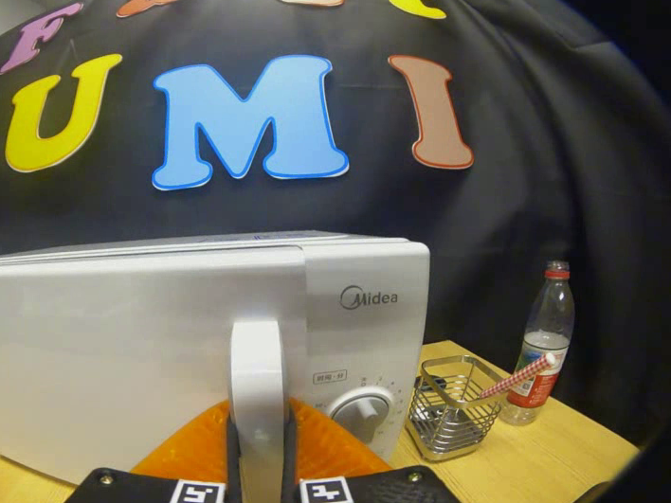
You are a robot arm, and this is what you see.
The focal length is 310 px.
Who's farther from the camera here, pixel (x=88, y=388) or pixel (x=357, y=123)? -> pixel (x=357, y=123)
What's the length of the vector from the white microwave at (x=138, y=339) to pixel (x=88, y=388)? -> 49 millimeters
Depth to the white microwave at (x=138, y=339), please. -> 107 millimeters
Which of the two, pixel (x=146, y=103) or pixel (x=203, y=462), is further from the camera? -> pixel (x=146, y=103)
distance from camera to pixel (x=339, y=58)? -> 505 millimeters
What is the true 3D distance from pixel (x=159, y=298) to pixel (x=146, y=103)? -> 533 millimeters
